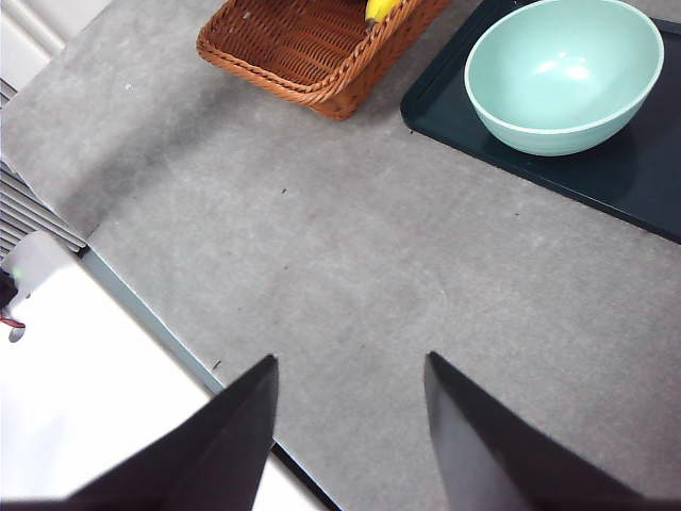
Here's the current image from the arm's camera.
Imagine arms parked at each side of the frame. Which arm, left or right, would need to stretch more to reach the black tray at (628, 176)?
left
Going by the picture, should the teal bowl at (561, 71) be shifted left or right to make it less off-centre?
left
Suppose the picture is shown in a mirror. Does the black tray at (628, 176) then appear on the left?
yes
